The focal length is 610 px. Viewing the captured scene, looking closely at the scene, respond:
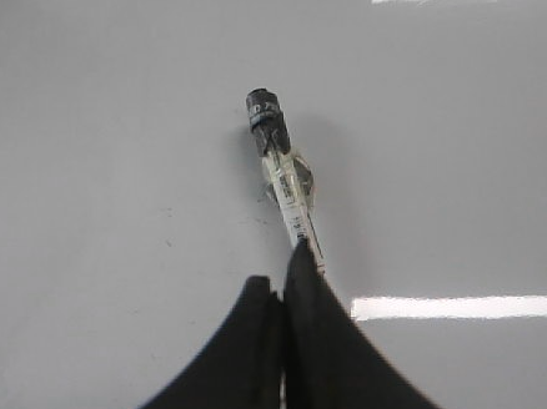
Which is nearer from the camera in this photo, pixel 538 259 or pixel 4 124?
pixel 538 259

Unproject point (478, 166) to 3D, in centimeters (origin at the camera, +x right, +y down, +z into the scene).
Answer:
(12.5, -2.3, 37.1)

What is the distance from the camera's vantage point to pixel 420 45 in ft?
1.282

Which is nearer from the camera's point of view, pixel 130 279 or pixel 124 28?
pixel 130 279

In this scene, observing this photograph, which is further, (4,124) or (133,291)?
(4,124)

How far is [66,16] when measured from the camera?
1.362ft

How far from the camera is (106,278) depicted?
0.370 meters

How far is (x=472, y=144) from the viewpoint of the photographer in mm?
374

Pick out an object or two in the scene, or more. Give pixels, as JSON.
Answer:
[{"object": "clear-barrelled black-tipped marker", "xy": [285, 175]}]

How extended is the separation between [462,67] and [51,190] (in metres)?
0.268

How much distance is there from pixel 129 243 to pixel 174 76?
0.366 feet

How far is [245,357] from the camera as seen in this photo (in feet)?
0.271

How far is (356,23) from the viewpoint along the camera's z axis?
39.8cm

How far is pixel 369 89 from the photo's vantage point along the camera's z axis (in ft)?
1.269

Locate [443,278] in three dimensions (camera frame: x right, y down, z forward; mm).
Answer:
(99, 43, 356)

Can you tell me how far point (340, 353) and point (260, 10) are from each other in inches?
13.96

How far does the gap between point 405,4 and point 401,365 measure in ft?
0.747

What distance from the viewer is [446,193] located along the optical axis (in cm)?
36.8
